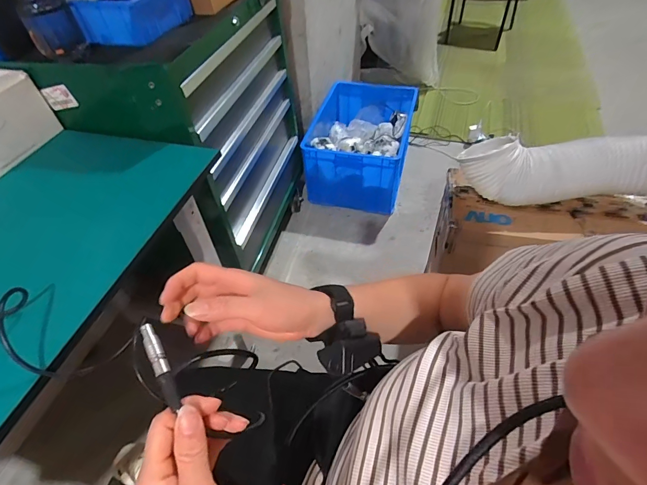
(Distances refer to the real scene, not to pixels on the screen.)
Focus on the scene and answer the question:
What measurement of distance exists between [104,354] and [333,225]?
40.70 inches

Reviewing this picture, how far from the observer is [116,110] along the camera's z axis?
0.774 metres

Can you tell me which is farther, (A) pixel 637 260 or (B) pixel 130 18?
(B) pixel 130 18

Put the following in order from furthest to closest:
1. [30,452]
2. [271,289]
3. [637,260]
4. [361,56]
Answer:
[361,56], [30,452], [271,289], [637,260]

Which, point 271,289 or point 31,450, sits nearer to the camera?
point 271,289

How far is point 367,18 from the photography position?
232.0 centimetres

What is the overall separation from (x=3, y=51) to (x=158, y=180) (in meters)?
0.433

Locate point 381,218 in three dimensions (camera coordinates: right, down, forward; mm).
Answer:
(252, -103, 1584)

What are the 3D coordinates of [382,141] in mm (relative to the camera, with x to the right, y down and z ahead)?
(273, -466, 1688)

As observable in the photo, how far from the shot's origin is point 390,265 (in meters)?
1.473

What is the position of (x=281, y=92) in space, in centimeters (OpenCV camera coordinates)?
(-15.1, -54.3, 133.0)

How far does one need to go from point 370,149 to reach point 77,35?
1.280m

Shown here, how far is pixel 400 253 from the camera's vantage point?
1508 millimetres

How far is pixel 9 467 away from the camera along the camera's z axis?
39.71 inches

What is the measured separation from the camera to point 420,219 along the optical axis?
158.0 cm

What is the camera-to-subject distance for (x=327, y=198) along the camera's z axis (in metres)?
1.638

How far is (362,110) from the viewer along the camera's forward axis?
188.5 centimetres

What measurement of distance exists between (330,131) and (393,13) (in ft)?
3.488

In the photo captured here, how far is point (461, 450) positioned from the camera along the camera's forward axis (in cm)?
23.8

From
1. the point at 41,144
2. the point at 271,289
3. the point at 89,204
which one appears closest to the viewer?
the point at 271,289

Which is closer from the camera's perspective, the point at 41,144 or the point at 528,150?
the point at 41,144

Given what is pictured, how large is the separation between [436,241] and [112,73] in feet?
3.125

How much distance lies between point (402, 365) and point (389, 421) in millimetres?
47
